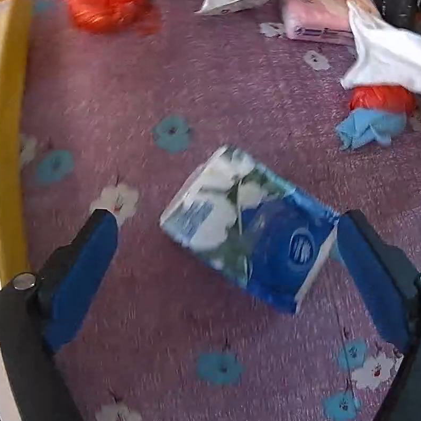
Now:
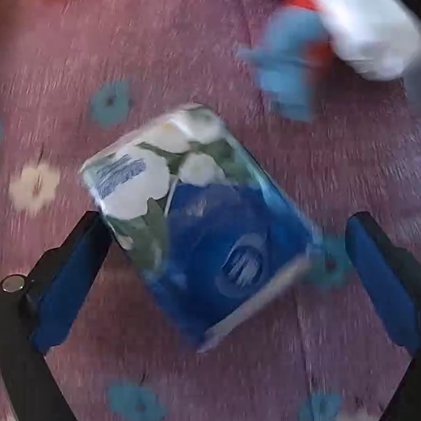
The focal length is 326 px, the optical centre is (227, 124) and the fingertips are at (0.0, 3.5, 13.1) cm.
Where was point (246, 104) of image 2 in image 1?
[279, 131]
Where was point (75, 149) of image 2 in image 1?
[148, 171]
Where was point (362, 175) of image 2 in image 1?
[366, 179]
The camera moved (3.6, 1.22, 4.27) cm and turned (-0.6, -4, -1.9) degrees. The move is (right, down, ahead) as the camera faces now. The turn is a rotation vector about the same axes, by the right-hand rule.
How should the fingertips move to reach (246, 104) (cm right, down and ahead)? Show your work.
Same point in image 1: (279, 131)
Lens distortion: small
With the camera's turn undone = (279, 131) rotated by (0.6, 4, 1.9) degrees = (302, 130)
Disparity in x = 302 − 246 = 56 px
Pixels from centre = 302 − 227 = 75 px
Depth = (focal length × move right − pixels from centre × move ahead) ÷ disparity = (326 × 3.6 − 75 × 4.27) ÷ 56 = (1173.6 − 320.25) ÷ 56 = 853.35 ÷ 56 = 15.2 cm
Right of the camera = (x − centre x) × depth ÷ focal length = (246 − 227) × 15.2 ÷ 326 = 0.9 cm
Down from the camera = (y − centre y) × depth ÷ focal length = (104 − 124) × 15.2 ÷ 326 = -0.9 cm
From the fingertips = (right, down, depth) − fingertips = (0.9, -0.9, 15.2) − (0.0, 3.5, 13.1) = (0.9, -4.4, 2.1) cm
Would the fingertips close on that exact spot? no
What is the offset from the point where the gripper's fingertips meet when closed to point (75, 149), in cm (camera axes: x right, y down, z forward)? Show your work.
Same point in image 1: (148, 171)
Lens distortion: too large to triangulate
Depth by eye ≈ 13.4 cm
Right of the camera ≈ -6.8 cm
Down from the camera ≈ 1.1 cm
From the fingertips = (right, down, depth) − fingertips = (-6.8, 1.1, 13.4) − (0.0, 3.5, 13.1) = (-6.8, -2.4, 0.3) cm
Would the fingertips close on that exact spot? no
